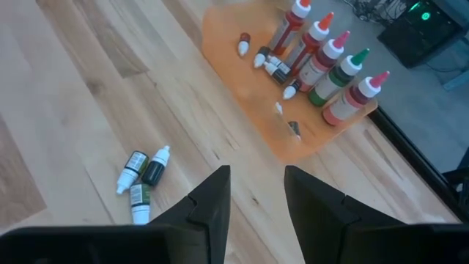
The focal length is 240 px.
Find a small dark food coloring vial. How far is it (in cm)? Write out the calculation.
Pixel: (155, 169)
Opposite edges: (147, 184), (166, 146)
Size in the image = √((166 - 147)² + (184 - 146)²) = 42 px
Physical size ≈ 4.9 cm
Depth = focal length · physical size / size in the image = 240 · 4.9 / 42 = 28.0 cm
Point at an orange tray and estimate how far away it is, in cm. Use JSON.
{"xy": [251, 17], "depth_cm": 41.5}
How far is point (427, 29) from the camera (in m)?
2.109
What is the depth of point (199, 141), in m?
0.317
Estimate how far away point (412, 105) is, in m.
2.041
